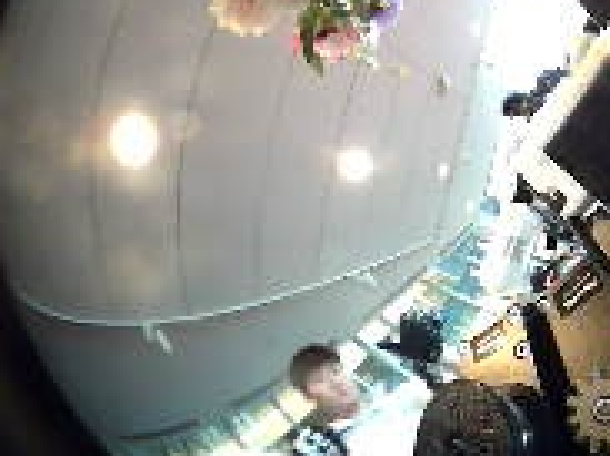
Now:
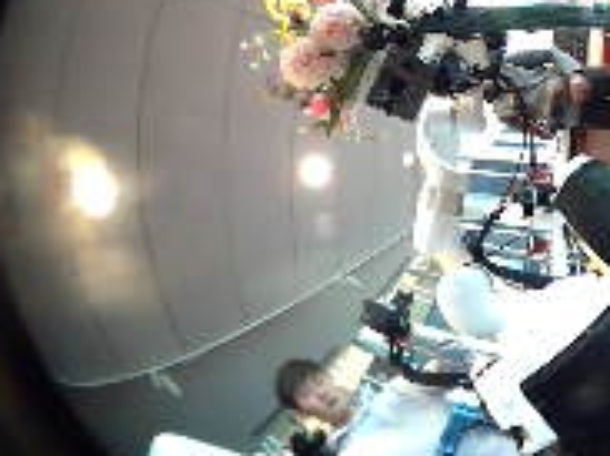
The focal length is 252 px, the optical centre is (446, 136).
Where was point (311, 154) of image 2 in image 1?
[355, 148]
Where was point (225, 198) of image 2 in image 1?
[266, 174]
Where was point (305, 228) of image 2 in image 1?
[335, 216]
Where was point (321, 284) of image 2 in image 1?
[339, 275]
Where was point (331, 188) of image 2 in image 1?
[368, 183]
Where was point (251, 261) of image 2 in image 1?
[278, 239]
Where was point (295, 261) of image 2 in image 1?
[319, 247]
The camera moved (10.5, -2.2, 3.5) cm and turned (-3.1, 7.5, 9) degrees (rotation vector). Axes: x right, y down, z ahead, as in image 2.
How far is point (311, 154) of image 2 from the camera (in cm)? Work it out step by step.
Same point in image 1: (355, 148)
Lens distortion: too large to triangulate
Depth by eye ≈ 206.0 cm
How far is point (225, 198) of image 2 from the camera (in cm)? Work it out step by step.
Same point in image 1: (266, 174)
Lens distortion: too large to triangulate
Depth by eye ≈ 130.4 cm
